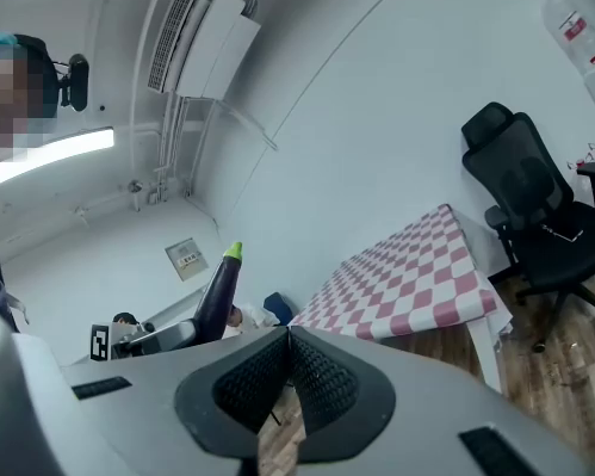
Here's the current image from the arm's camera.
the surface at (222,368) ↔ the surface at (157,245) distance (metres): 2.89
the surface at (347,172) ↔ the surface at (352,111) distance (metres): 0.47
the surface at (317,243) ↔ the surface at (359,92) distance (metres): 1.36
the surface at (222,368) distance from lens (metres): 0.06
camera proximity the surface at (347,172) vs the surface at (262,319): surface at (347,172)
the surface at (157,245) depth (metres): 2.18
the surface at (317,243) depth estimate (metres): 1.80
